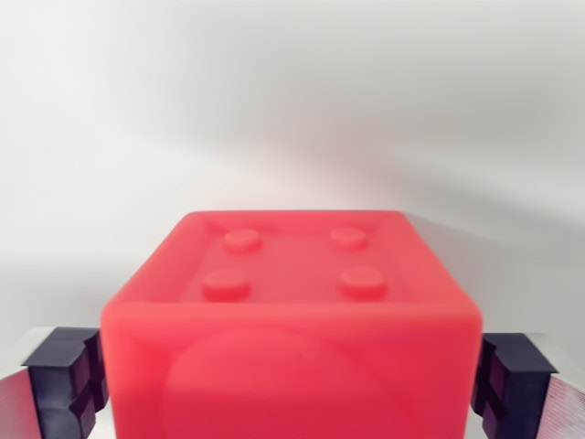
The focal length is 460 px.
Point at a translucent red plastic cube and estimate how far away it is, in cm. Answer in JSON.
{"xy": [267, 325], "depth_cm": 6.8}
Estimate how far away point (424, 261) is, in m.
0.09
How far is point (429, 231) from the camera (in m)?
0.12
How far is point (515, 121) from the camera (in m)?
0.11
